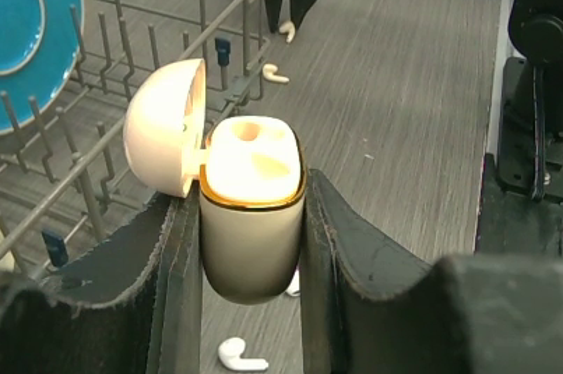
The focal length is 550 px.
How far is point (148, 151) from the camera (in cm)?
10.5
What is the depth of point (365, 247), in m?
0.088
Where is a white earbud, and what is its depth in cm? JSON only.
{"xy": [232, 348], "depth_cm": 33.7}
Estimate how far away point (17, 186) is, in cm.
44.4
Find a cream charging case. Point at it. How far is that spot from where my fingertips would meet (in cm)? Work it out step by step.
Where the fingertips would meet: pixel (251, 177), depth ≈ 14.9 cm
Cream charging case: pixel (249, 169), depth ≈ 11.5 cm
Ahead = object depth − fingertip depth = 11.5 − 14.9 = -3.4 cm
Right of the fingertips ≈ 0.0 cm
Down from the fingertips ≈ -0.6 cm
Straight-line distance = √(ahead² + right² + down²) = √((-3.4)² + 0.0² + (-0.6)²) = 3.5 cm
